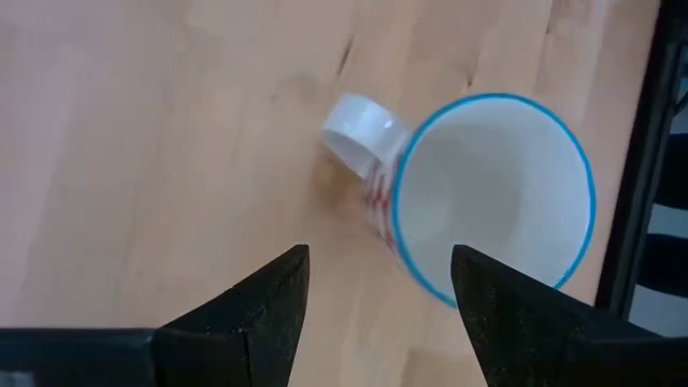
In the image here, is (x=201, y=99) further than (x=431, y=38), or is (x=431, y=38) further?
(x=431, y=38)

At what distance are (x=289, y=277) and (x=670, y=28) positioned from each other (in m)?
0.375

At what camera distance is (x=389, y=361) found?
0.238 metres

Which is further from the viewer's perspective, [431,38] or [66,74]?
[431,38]

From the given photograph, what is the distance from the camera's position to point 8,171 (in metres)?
0.194

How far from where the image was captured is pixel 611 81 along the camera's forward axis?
277mm

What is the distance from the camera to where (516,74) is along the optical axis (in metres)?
0.259

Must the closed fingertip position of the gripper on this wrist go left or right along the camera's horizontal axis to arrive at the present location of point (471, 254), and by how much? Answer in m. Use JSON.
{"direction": "right", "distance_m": 0.024}

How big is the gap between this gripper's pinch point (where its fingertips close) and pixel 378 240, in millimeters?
127

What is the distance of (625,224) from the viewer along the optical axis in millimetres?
270

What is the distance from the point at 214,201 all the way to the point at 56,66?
117mm

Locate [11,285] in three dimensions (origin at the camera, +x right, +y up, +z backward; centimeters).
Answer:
(-18.9, -5.0, -19.4)

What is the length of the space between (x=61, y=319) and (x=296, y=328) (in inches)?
7.50

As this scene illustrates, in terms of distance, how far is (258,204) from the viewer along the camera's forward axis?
22.1 centimetres

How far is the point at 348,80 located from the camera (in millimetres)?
234

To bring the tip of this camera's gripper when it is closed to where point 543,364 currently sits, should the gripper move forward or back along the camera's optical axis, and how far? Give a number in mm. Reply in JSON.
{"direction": "back", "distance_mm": 46}

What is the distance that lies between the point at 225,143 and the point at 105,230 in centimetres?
8.6

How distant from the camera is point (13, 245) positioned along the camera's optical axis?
19.4 cm

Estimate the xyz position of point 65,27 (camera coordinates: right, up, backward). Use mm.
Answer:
(-164, 98, -200)

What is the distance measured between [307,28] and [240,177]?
0.108m

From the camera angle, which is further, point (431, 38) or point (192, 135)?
point (431, 38)

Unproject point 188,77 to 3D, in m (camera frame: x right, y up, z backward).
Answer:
(-0.098, 0.073, -0.213)

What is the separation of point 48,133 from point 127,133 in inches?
1.62

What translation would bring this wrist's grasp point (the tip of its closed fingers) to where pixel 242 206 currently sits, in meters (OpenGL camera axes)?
(-0.076, 0.013, -0.110)

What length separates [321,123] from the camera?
23.0 cm
